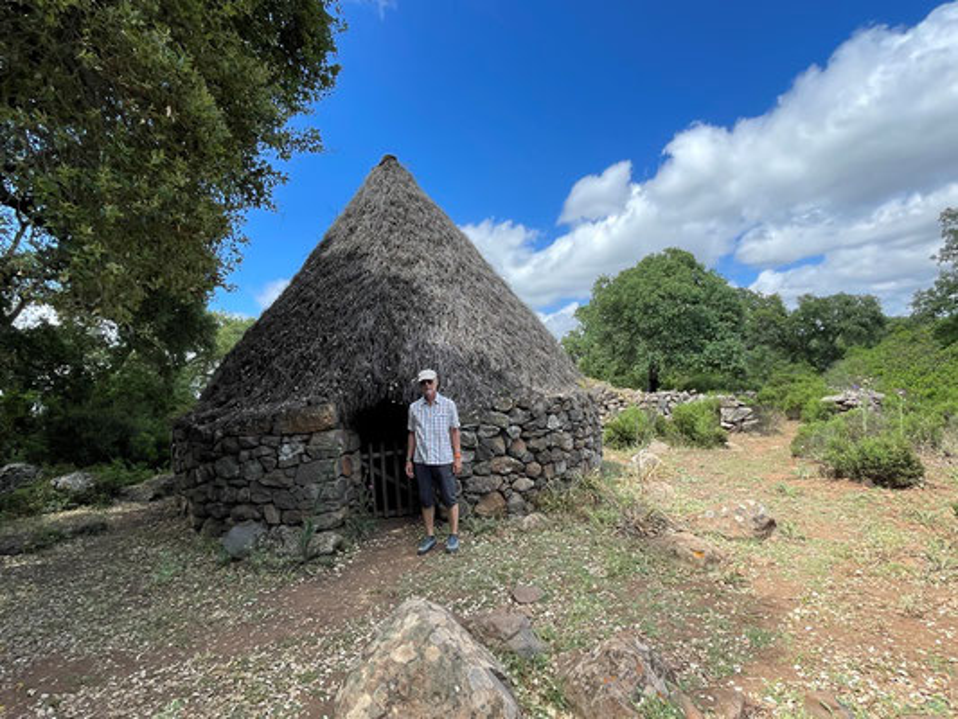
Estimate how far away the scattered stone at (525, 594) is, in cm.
395.5
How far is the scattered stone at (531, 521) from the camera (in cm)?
561.5
